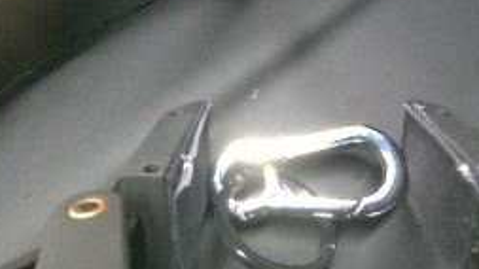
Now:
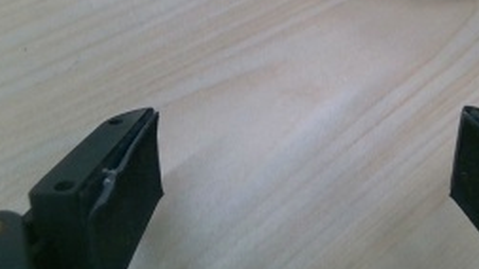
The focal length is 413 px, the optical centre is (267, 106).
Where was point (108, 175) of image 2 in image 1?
on the gripper
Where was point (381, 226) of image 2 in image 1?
out of view
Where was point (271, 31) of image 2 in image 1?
out of view
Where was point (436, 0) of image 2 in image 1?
out of view
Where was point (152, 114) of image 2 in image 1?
on the gripper
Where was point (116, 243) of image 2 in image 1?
on the gripper
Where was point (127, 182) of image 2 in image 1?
on the gripper
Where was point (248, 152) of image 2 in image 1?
out of view
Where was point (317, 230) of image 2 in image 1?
out of view
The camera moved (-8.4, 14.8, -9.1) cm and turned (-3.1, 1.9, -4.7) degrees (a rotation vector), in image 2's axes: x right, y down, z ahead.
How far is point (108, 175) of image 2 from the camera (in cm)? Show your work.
Match in image 1: it moves with the camera, so can't triangulate
Depth by eye ~ 7.2 cm
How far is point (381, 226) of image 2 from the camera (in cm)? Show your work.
Match in image 1: out of view, so can't triangulate
Depth by eye ~ 12.2 cm
